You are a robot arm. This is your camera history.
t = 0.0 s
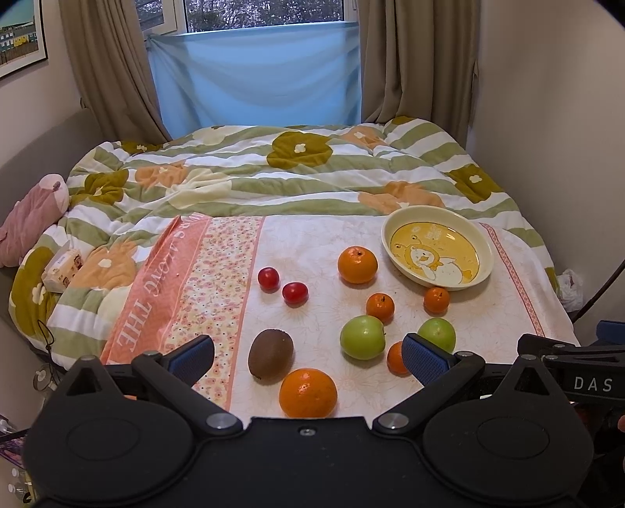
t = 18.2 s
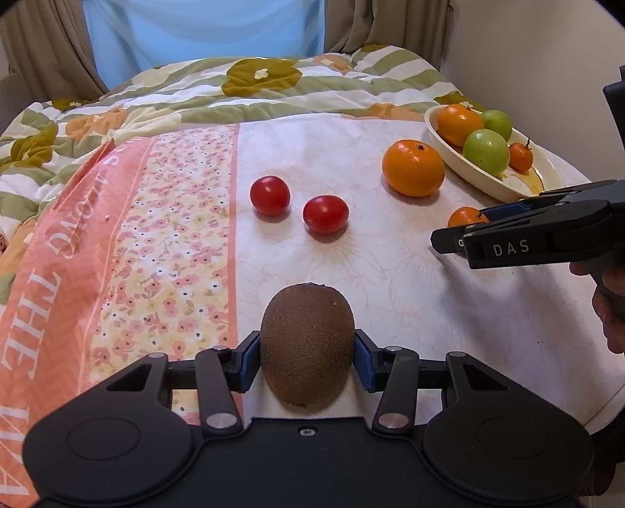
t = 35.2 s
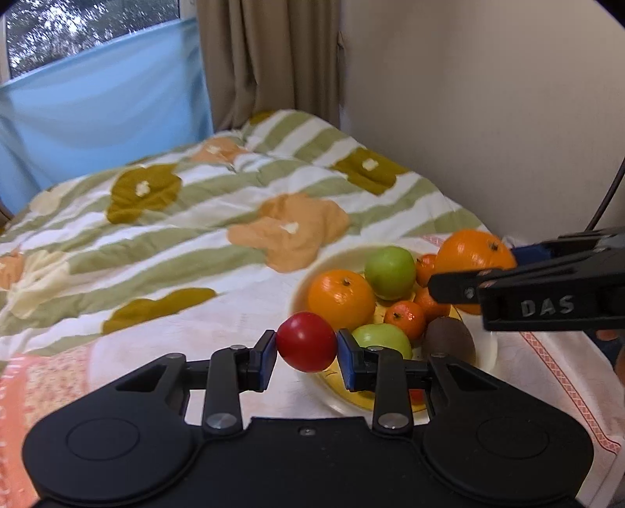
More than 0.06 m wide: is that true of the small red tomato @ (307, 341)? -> no
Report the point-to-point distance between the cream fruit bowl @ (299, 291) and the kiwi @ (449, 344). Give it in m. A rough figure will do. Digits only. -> 0.14
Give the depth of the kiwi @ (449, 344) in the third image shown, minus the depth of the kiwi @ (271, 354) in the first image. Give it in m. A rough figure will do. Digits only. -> -0.11
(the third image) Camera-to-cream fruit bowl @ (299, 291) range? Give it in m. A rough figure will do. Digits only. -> 0.26
